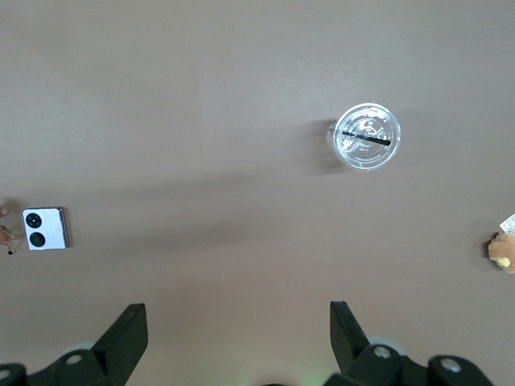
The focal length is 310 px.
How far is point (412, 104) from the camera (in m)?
0.571
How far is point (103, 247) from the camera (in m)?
0.640
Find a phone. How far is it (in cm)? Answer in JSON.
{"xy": [46, 230], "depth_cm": 61.8}
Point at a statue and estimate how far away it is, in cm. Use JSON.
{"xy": [7, 236], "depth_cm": 62.2}
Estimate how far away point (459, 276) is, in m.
0.635
